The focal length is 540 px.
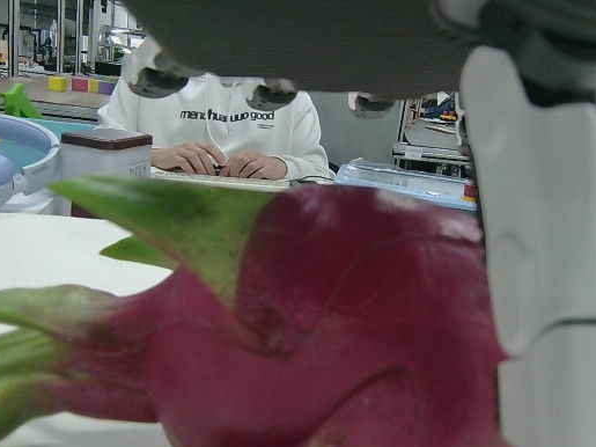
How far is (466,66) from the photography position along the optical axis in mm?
81

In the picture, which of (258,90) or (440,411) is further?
(258,90)

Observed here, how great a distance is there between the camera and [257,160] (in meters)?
1.089

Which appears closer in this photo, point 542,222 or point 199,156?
point 542,222

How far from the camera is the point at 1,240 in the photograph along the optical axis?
1.246 ft

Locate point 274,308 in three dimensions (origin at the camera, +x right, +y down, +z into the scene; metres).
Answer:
(-0.005, 0.018, 0.113)

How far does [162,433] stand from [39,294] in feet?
0.265

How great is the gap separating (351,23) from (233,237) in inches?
2.06

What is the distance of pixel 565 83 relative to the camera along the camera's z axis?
7.1cm

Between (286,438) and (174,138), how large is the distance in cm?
126.9

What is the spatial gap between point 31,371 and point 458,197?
1.889 ft

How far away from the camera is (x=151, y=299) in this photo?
5.57 inches

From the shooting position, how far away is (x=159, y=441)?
20.3 centimetres

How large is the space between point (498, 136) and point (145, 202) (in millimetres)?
79

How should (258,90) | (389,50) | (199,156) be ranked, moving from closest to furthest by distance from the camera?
1. (389,50)
2. (258,90)
3. (199,156)

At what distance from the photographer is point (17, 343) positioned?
159mm

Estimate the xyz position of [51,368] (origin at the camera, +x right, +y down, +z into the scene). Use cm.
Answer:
(-6.8, 4.0, 15.2)

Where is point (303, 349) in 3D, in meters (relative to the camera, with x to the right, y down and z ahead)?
(0.001, 0.026, 0.113)

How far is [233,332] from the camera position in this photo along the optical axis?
0.384 feet

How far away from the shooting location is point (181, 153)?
1.072 metres

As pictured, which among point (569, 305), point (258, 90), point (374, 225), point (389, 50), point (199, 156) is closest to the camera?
point (569, 305)

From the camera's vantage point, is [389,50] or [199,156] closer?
[389,50]
